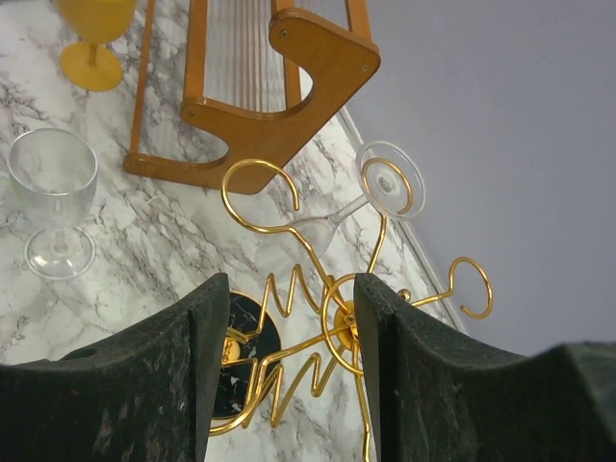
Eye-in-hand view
To tow the gold hook at (482, 273) further from the centre of the photo, which side of it should the rope be tied to, left or right?
1) right 2) left
Answer: 1)
Would packing the yellow goblet at (99, 21) away shrink the tally of items right of the gripper in the camera's view?
1) yes 2) no
Answer: 2)
In this photo, which edge of the yellow goblet at (99, 21) faces toward the gold hook at (482, 273): left or right?
1) left 2) right
Answer: 2)
